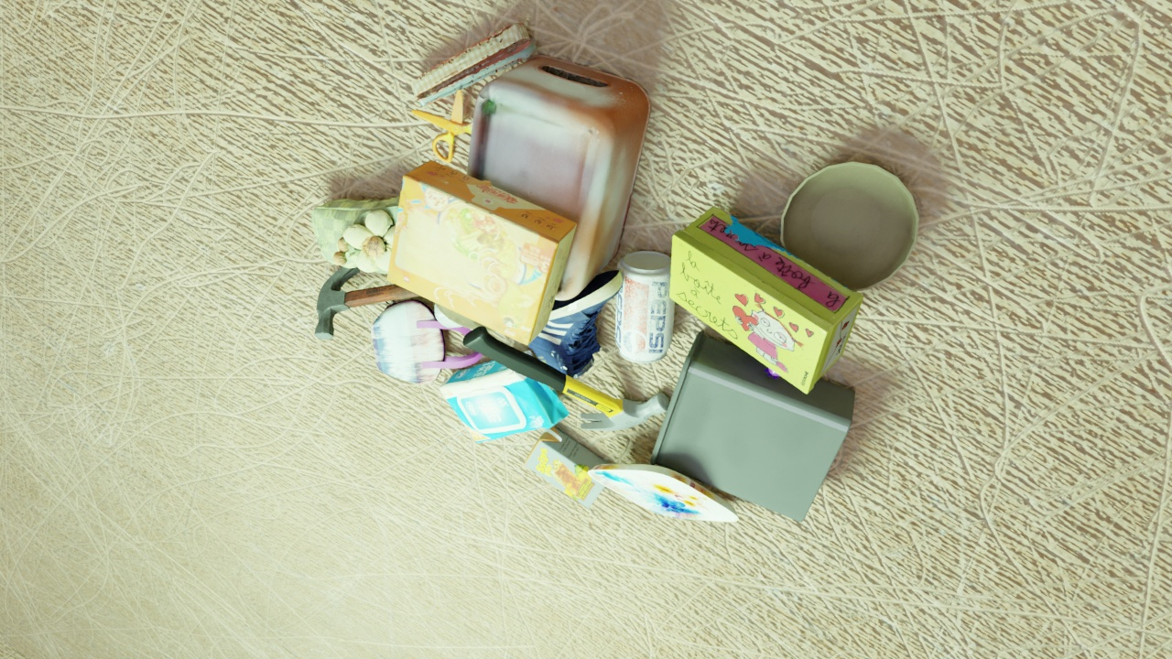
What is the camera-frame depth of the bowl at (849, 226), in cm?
98.4
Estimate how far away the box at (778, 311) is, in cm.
100.1
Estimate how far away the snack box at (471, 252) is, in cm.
98.1
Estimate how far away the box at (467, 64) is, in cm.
107.2
